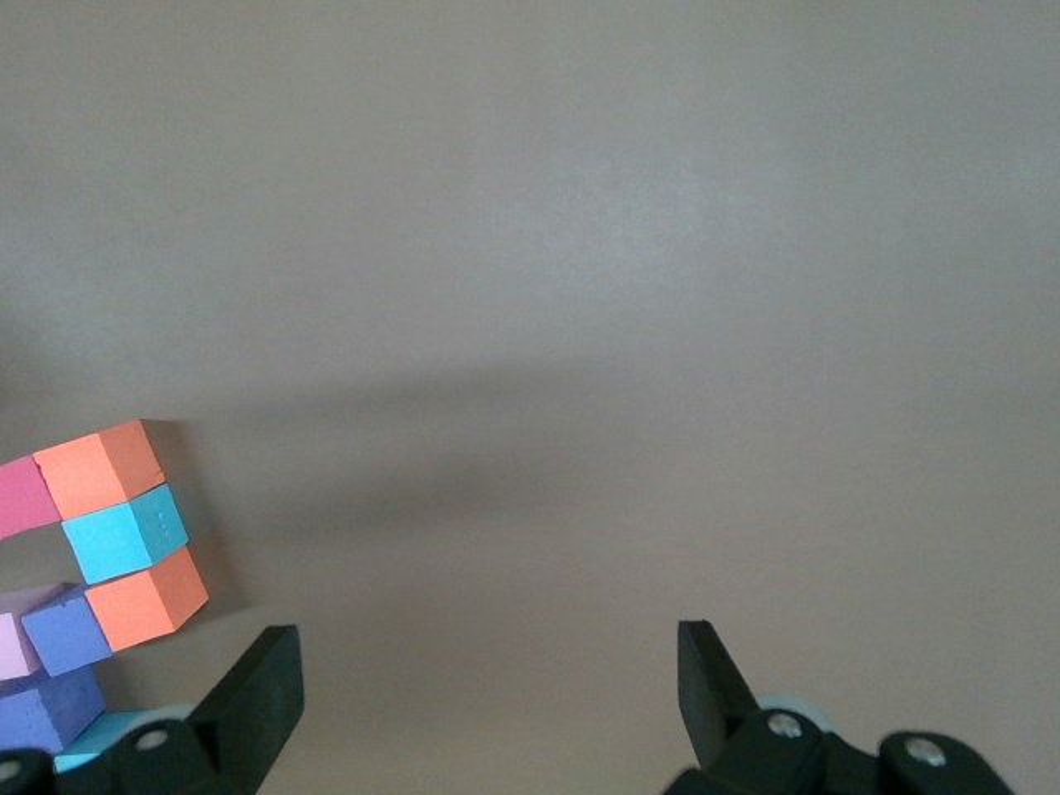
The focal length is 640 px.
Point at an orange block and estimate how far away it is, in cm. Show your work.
Position in the image: (144, 605)
Edges: (137, 574), (164, 635)
Span in pixels = sqrt((164 - 137)^2 + (635 - 574)^2) = 67 px
True span: about 5.8 cm
Distance = focal length * true span / span in pixels = 640 * 5.8 / 67 = 55.4 cm
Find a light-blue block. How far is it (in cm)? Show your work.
Position in the image: (123, 539)
Edges: (116, 505), (139, 569)
Span in pixels = sqrt((139 - 116)^2 + (569 - 505)^2) = 68 px
True span: about 5.7 cm
Distance = focal length * true span / span in pixels = 640 * 5.7 / 68 = 53.6 cm
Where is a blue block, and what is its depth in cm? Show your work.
Position in the image: (63, 630)
Edges: (52, 599), (77, 666)
Span in pixels = sqrt((77 - 52)^2 + (666 - 599)^2) = 72 px
True span: about 6.3 cm
Distance = focal length * true span / span in pixels = 640 * 6.3 / 72 = 56.0 cm
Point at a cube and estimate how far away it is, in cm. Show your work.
Position in the image: (27, 505)
Edges: (10, 463), (31, 529)
Span in pixels = sqrt((31 - 10)^2 + (529 - 463)^2) = 69 px
True span: about 5.8 cm
Distance = focal length * true span / span in pixels = 640 * 5.8 / 69 = 53.8 cm
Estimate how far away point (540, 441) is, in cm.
58.4
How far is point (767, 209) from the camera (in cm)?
55.2
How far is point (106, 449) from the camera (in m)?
0.527
